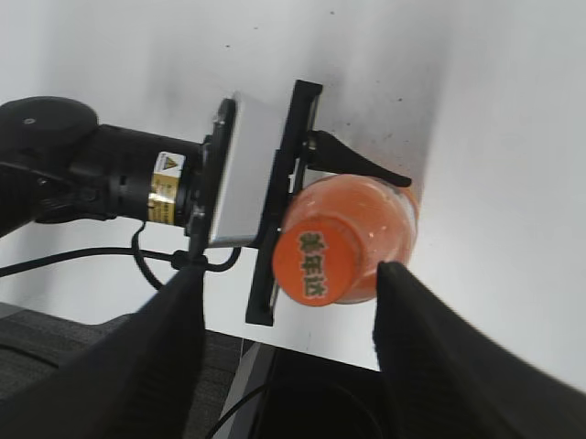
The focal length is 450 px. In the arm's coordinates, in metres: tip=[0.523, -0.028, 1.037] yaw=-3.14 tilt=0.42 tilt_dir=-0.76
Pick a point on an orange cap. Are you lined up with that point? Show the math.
Orange cap: at (316, 256)
Going straight down, the gripper lands at: (332, 247)
Gap right in the image ≈ -0.006 m
Gap up in the image ≈ -0.004 m
Image right, in the arm's axes = (cos(yaw), sin(yaw)) = (cos(-3.14), sin(-3.14)) = (-1.000, -0.002)
Image up, in the arm's axes = (-sin(yaw), cos(yaw)) = (0.002, -1.000)
Move = gap right * image right + gap up * image up = -0.006 * (-1.000, -0.002) + (-0.004) * (0.002, -1.000) = (0.006, 0.004) m
New position = tip + move = (0.523, -0.028) + (0.006, 0.004) = (0.529, -0.024) m
Length of the move = sqrt(0.006^2 + 0.004^2) = 0.007 m
Lined up (within 0.02 m)? 0.007 < 0.02, so yes
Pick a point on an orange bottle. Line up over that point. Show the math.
Orange bottle: at (349, 223)
Going straight down, the gripper lands at: (332, 247)
Gap right in the image ≈ 0.004 m
Gap up in the image ≈ 0.007 m
Image right, in the arm's axes = (cos(yaw), sin(yaw)) = (cos(-3.14), sin(-3.14)) = (-1.000, -0.002)
Image up, in the arm's axes = (-sin(yaw), cos(yaw)) = (0.002, -1.000)
Move = gap right * image right + gap up * image up = 0.004 * (-1.000, -0.002) + 0.007 * (0.002, -1.000) = (-0.004, -0.007) m
New position = tip + move = (0.523, -0.028) + (-0.004, -0.007) = (0.519, -0.035) m
Length of the move = sqrt((-0.004)^2 + (-0.007)^2) = 0.008 m
Lined up before moving (within 0.02 m)? 0.008 < 0.02, so yes
